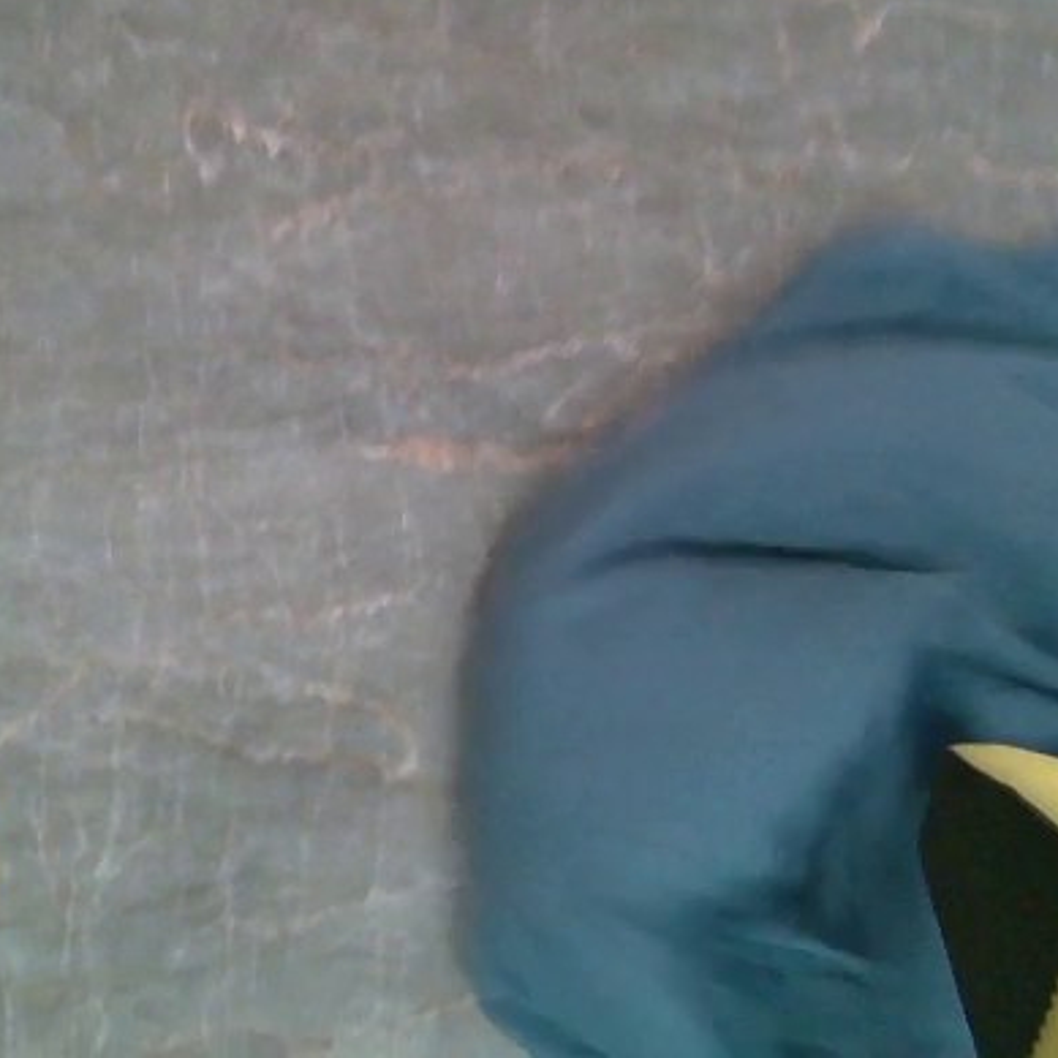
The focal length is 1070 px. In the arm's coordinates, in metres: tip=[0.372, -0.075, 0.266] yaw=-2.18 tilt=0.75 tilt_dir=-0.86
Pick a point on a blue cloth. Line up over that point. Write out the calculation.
Blue cloth: pixel (980, 493)
Where the gripper would land: (283, 736)
Offset right in the image ≈ 0.219 m
Offset up in the image ≈ 0.074 m
Image right, in the arm's axes = (cos(yaw), sin(yaw)) = (cos(-2.18), sin(-2.18)) = (-0.572, -0.820)
Image up, in the arm's axes = (-sin(yaw), cos(yaw)) = (0.820, -0.572)
Move = offset right × image right + offset up × image up = 0.219 × (-0.572, -0.820) + 0.074 × (0.820, -0.572) = (-0.065, -0.222) m
New position = tip + move = (0.372, -0.075) + (-0.065, -0.222) = (0.307, -0.297) m
Length of the move = √((-0.065)² + (-0.222)²) = 0.231 m
Already lined up (within 0.02 m)? 0.231 ≥ 0.02, so no
